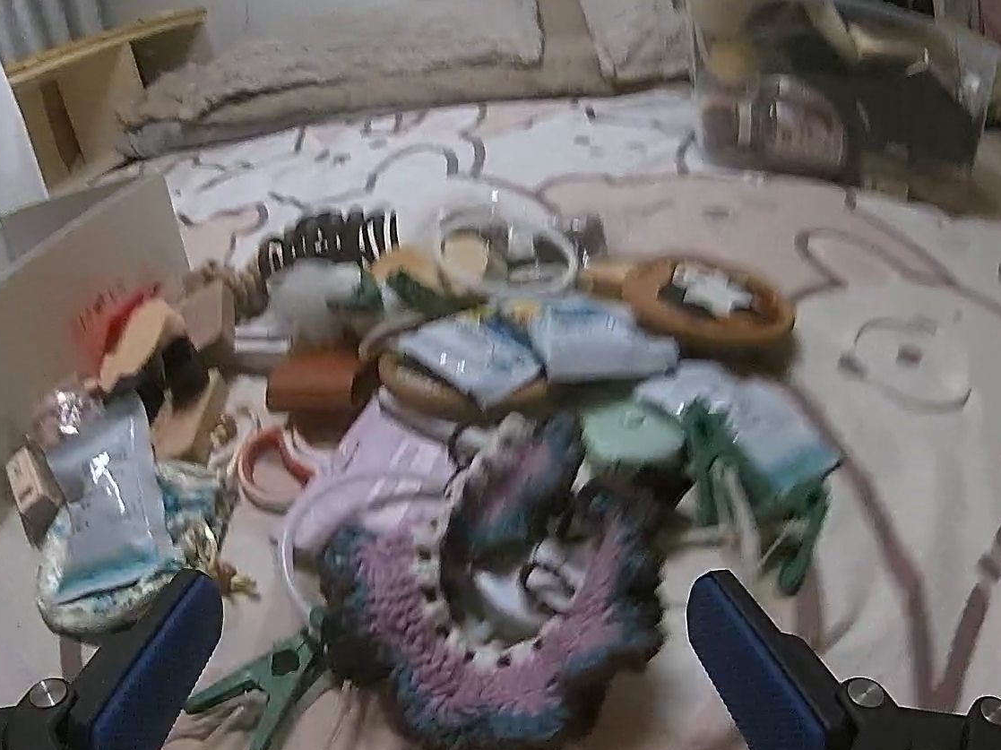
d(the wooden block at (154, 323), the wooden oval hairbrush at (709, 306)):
31 centimeters.
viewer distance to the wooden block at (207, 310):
32 centimeters.
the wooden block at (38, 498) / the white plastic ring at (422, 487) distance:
20 centimeters.
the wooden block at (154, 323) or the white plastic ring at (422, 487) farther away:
The wooden block.
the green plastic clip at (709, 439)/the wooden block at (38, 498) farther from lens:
The wooden block.
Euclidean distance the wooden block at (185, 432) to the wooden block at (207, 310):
10 centimeters.
